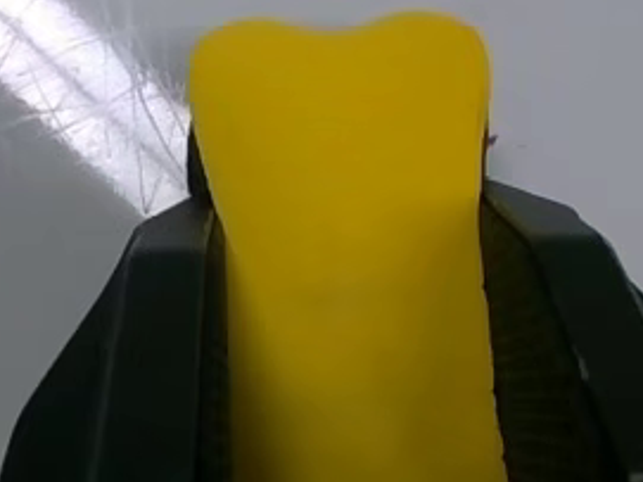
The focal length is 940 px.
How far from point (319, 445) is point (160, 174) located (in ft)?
0.154

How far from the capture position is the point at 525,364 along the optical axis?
8.1 centimetres

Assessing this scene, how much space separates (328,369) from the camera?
0.289 ft

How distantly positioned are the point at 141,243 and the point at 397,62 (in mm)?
34

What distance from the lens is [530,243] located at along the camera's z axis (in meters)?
0.082

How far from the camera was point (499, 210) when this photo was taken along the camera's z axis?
90mm

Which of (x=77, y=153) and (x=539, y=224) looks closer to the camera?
(x=539, y=224)

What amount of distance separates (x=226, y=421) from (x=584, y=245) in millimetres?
34

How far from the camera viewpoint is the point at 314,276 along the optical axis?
9.0 centimetres

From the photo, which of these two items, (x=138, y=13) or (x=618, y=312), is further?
(x=138, y=13)

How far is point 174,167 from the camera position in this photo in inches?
4.70

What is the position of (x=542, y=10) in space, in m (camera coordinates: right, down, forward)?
(0.030, -0.032, 0.129)

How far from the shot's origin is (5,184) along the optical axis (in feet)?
0.385

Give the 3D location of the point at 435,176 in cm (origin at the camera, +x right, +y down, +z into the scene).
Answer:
(1.1, -0.7, 9.5)

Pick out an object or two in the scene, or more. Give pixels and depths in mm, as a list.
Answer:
- eraser (345, 286): 90 mm

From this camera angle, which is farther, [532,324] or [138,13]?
[138,13]

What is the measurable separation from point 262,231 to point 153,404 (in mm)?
29

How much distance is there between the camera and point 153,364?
0.069m
